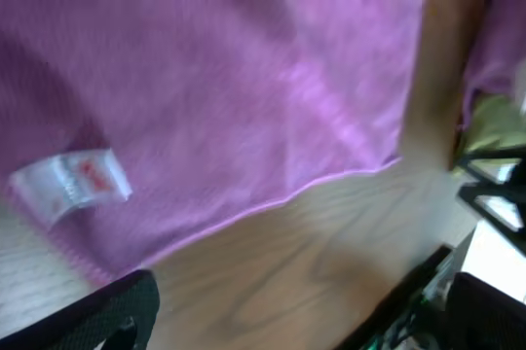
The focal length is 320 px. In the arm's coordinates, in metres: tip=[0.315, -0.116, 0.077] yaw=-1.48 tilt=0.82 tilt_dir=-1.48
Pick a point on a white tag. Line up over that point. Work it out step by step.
White tag: at (75, 180)
Going straight down, the gripper lands at: (162, 190)
Error right in the picture ≈ -0.032 m
Error up in the picture ≈ 0.018 m
Picture right, in the arm's axes = (cos(yaw), sin(yaw)) = (cos(-1.48), sin(-1.48)) = (0.091, -0.996)
Picture up, in the arm's axes = (-sin(yaw), cos(yaw)) = (0.996, 0.091)
Move = error right × picture right + error up × picture up = -0.032 × (0.091, -0.996) + 0.018 × (0.996, 0.091) = (0.015, 0.034) m
Goal = tip + move = (0.315, -0.116) + (0.015, 0.034) = (0.330, -0.082) m
Length of the move = √(0.015² + 0.034²) = 0.037 m
Lined up before the move (within 0.02 m)? 0.037 ≥ 0.02, so no
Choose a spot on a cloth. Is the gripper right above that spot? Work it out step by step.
Cloth: at (240, 93)
Going straight down, the gripper lands at: (162, 190)
Error right in the picture ≈ 0.051 m
Error up in the picture ≈ 0.038 m
Picture right, in the arm's axes = (cos(yaw), sin(yaw)) = (cos(-1.48), sin(-1.48)) = (0.091, -0.996)
Picture up, in the arm's axes = (-sin(yaw), cos(yaw)) = (0.996, 0.091)
Move = error right × picture right + error up × picture up = 0.051 × (0.091, -0.996) + 0.038 × (0.996, 0.091) = (0.042, -0.047) m
Goal = tip + move = (0.315, -0.116) + (0.042, -0.047) = (0.357, -0.163) m
Length of the move = √(0.042² + (-0.047)²) = 0.063 m
Lined up (within 0.02 m)? 0.063 ≥ 0.02, so no
